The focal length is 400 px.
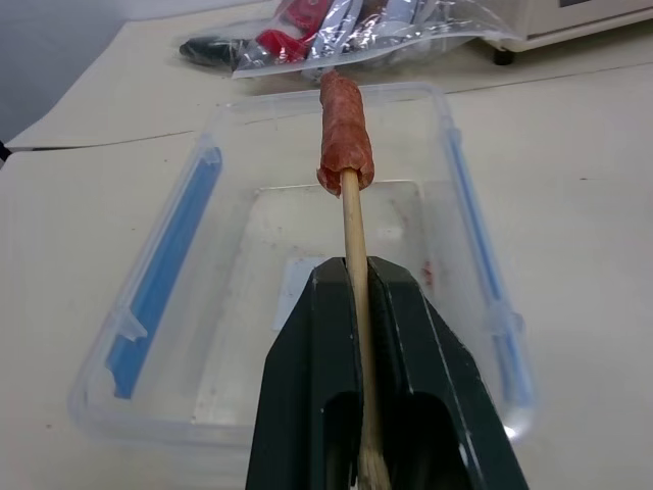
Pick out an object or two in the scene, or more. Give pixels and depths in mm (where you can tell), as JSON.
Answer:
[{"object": "small reddish-brown sausage", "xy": [342, 132], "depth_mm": 130}, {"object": "thin pale wooden skewer", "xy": [355, 234], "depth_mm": 101}, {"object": "clear plastic box", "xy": [194, 255]}]

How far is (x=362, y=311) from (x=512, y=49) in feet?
1.088

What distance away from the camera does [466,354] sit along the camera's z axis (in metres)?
0.063

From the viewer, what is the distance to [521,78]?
0.326 meters

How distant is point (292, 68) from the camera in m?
0.343

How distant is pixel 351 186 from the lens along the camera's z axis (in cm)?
11.7

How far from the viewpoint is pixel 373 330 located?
76 mm

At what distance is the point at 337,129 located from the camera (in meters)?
0.132

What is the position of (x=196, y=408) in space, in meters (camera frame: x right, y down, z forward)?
(-0.056, 0.071, 0.174)

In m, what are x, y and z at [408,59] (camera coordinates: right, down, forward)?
(0.069, -0.155, 0.331)

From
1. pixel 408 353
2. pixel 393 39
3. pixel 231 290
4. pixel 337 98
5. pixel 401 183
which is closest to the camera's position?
pixel 408 353

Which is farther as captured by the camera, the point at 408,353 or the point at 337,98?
the point at 337,98

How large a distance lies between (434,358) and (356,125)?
0.310 feet

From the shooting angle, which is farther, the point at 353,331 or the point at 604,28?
the point at 604,28

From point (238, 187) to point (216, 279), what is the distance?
77 mm

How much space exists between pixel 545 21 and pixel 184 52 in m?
0.369

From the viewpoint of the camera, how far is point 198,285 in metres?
0.222

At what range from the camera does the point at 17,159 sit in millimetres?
375
